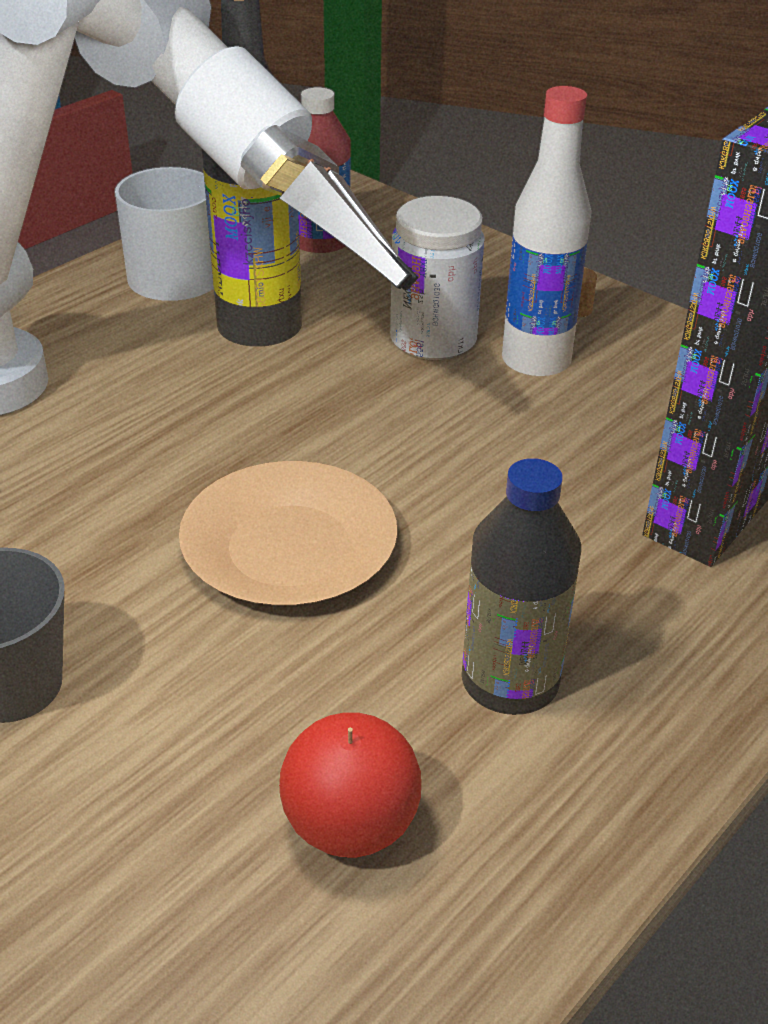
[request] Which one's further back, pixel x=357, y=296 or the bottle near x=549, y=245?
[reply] pixel x=357, y=296
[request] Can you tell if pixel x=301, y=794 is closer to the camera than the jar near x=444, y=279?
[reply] yes
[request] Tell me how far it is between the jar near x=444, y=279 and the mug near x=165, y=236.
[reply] 10.3 inches
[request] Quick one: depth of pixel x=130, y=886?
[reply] 25.7 inches
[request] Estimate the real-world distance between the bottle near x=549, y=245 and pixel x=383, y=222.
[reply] 12.8 inches
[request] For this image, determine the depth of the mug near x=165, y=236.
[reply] 42.2 inches
